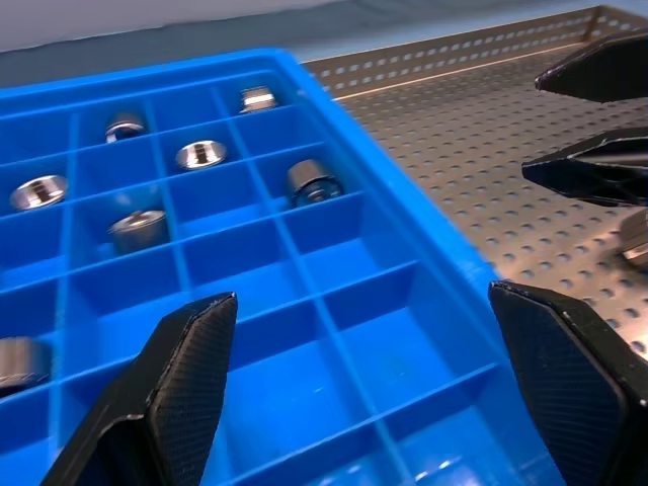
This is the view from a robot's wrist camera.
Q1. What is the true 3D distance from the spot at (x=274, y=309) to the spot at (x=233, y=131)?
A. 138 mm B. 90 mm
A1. A.

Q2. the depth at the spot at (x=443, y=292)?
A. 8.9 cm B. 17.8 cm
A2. B.

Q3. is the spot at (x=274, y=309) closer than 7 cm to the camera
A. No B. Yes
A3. A.

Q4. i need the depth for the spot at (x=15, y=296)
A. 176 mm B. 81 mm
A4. A.

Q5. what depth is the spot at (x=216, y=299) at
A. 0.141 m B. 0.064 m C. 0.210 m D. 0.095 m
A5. D.

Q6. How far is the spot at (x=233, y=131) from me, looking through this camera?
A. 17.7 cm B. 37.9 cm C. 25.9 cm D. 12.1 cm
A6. C.

